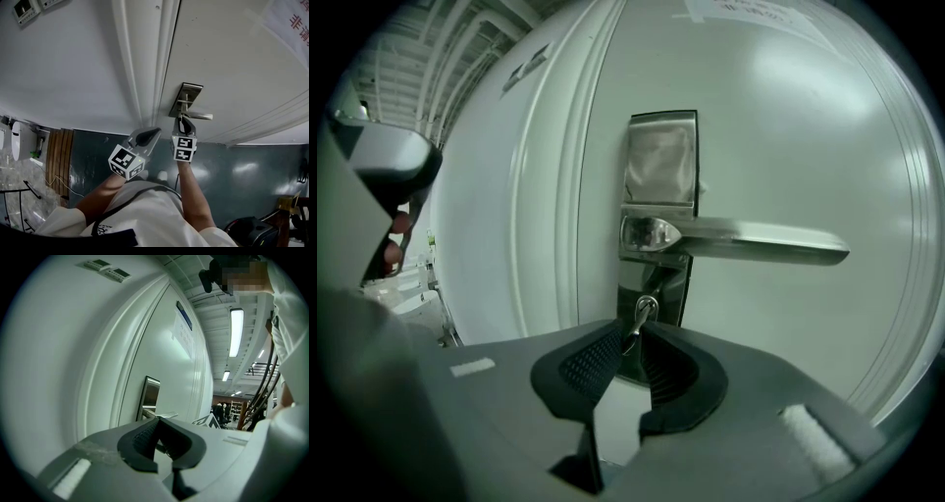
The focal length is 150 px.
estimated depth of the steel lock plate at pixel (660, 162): 117 millimetres
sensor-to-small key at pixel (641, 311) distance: 138 millimetres
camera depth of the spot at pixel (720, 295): 121 millimetres
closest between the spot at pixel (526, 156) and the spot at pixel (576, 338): the spot at pixel (576, 338)
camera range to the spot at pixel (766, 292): 105 millimetres
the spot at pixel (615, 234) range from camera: 148 millimetres
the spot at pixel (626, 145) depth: 134 millimetres
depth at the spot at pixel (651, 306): 133 millimetres
